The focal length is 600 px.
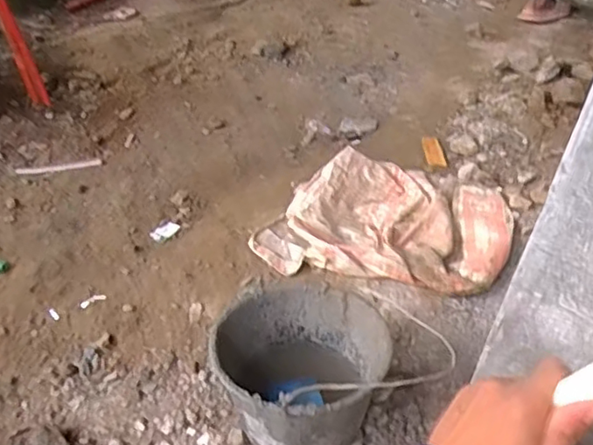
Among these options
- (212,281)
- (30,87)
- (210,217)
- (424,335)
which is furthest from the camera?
(30,87)

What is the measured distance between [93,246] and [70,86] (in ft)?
1.99

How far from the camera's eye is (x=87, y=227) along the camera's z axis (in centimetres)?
127.9

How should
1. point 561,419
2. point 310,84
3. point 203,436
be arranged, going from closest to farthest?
point 561,419 → point 203,436 → point 310,84

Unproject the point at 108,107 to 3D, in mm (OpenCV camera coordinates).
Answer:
(-495, -305, 1590)

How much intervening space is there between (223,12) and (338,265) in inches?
47.39

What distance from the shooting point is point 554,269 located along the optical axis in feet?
1.37

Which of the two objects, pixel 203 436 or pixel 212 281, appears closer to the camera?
pixel 203 436

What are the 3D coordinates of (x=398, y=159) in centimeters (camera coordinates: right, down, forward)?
(24.6, -15.2, 145.1)

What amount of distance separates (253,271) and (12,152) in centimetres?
66.8

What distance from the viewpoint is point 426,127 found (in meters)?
1.56

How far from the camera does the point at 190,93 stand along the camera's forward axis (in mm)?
1630

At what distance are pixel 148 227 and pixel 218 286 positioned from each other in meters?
0.23

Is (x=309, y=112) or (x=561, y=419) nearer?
(x=561, y=419)

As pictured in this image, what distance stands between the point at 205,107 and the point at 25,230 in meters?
0.56

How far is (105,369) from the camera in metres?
1.03

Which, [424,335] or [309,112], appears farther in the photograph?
[309,112]

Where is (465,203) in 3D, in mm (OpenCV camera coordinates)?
(364, -42, 1296)

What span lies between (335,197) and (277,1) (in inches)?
43.09

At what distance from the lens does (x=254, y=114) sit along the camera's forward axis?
1584 millimetres

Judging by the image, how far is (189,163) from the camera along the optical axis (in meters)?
1.46

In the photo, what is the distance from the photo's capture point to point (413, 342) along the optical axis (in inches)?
41.72

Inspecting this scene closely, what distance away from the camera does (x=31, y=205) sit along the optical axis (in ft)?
4.33
